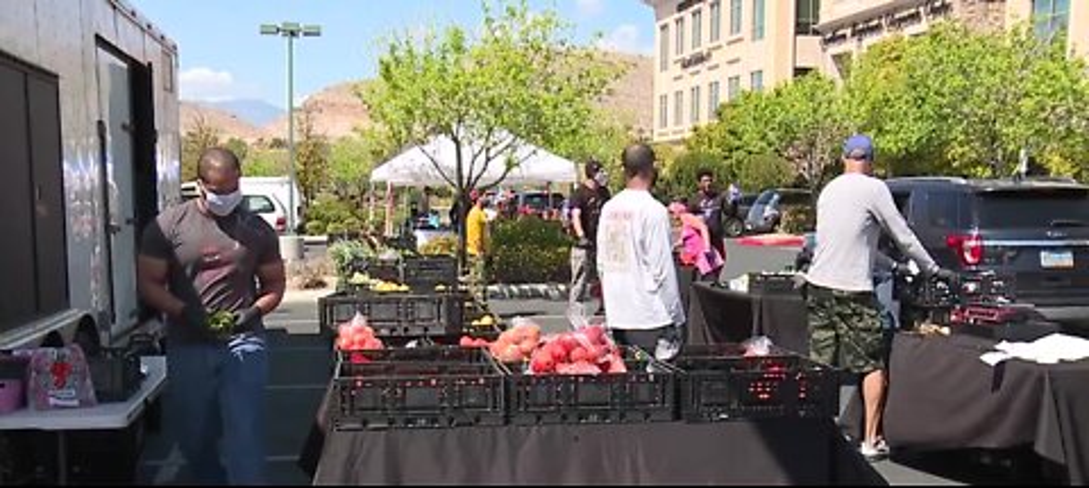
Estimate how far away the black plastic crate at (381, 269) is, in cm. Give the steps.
Edges: (362, 270), (400, 271)
Physical size ≈ 31.2 cm
Apparent size = √((400 − 362)² + (271 − 270)²) = 38 px
Focal length ≈ 1090 px
Distance from the camera = focal length × physical size ÷ apparent size = 1090 × 31.2 ÷ 38 = 894.9 cm
